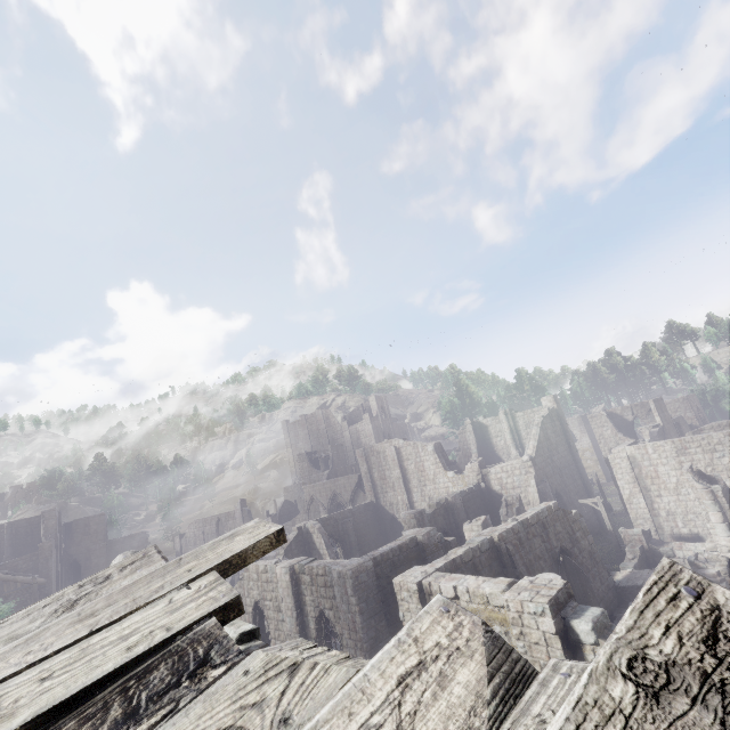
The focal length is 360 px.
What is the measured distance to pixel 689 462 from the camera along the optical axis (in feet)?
80.4

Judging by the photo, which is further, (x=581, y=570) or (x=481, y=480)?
(x=481, y=480)

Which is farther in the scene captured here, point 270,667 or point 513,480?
point 513,480

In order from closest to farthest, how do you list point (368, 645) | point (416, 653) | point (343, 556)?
point (416, 653), point (368, 645), point (343, 556)

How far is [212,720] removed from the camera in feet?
5.17

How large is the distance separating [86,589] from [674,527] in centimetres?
3360

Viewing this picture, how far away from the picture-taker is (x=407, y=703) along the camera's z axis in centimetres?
146

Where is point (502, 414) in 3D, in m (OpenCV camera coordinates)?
(15.30, 5.52, 40.62)

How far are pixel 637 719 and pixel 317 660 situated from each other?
1.33 metres

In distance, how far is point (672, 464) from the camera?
25.2 m

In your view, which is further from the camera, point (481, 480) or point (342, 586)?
point (481, 480)

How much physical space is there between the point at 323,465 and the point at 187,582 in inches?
2647

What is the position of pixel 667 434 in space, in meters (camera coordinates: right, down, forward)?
(31.06, 7.08, 37.44)

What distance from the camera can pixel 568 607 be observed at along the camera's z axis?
9180 millimetres

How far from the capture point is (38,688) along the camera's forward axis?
2.00 metres

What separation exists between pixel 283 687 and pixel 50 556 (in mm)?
62376

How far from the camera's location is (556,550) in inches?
705

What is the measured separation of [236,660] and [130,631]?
94 cm

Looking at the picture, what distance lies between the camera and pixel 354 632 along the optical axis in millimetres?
14812

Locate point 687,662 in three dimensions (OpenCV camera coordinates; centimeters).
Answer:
(85, 79, 97)

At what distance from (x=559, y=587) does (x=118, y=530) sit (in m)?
85.6

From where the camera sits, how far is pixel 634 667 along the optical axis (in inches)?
39.4

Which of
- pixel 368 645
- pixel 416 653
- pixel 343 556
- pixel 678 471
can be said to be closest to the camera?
pixel 416 653
